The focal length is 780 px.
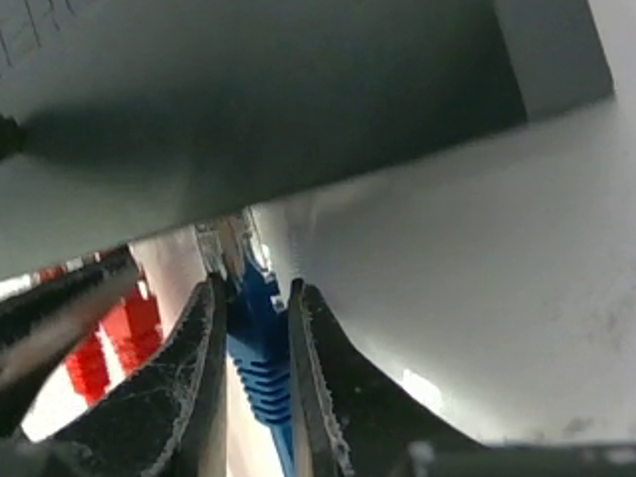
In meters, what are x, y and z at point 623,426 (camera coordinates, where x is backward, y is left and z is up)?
(-0.118, -0.045, -0.027)

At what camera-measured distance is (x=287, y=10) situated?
0.107m

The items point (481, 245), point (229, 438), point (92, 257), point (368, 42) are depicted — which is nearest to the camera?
point (368, 42)

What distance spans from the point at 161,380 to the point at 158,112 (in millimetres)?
54

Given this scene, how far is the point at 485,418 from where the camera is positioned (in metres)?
0.134

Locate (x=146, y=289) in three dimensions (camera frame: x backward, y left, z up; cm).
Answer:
(-18.0, 4.0, -1.2)

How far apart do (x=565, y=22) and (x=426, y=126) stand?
0.022 m

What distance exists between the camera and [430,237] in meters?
0.133

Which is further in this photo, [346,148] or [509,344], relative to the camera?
[509,344]

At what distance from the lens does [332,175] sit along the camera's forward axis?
0.358 ft

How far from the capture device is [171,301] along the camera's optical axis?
0.620ft

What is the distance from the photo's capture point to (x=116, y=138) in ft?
0.470

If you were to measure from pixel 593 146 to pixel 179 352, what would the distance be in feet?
0.210

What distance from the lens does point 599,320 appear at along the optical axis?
0.381 ft

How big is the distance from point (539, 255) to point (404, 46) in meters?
0.042

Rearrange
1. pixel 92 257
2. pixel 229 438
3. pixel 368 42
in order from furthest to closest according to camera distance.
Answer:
1. pixel 229 438
2. pixel 92 257
3. pixel 368 42

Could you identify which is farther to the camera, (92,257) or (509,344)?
(92,257)

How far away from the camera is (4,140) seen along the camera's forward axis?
6.49 inches

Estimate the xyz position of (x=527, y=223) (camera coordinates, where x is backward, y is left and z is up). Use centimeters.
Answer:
(-12.0, -3.2, 0.2)

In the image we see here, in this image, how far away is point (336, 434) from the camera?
0.266ft

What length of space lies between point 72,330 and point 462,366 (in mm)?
74

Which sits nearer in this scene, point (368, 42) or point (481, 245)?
point (368, 42)
